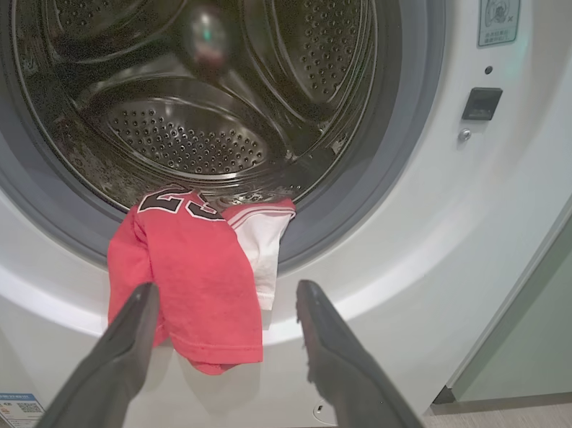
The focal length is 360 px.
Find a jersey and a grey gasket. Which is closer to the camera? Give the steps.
Jersey: pixel (197, 288), depth ≈ 31.9 cm
Grey gasket: pixel (9, 173), depth ≈ 27.4 cm
Comparison: 27.4 < 31.9
Closer: grey gasket
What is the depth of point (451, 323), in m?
0.37
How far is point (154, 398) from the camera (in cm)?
45.8
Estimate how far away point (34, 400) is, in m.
0.46
